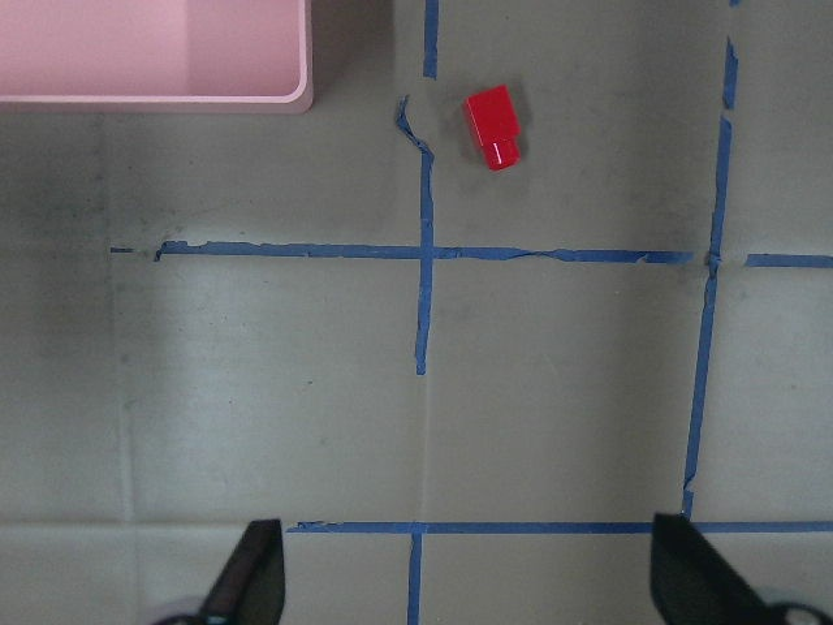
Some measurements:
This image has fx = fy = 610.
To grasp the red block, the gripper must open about 3.4 centimetres.
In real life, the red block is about 5.8 centimetres long.
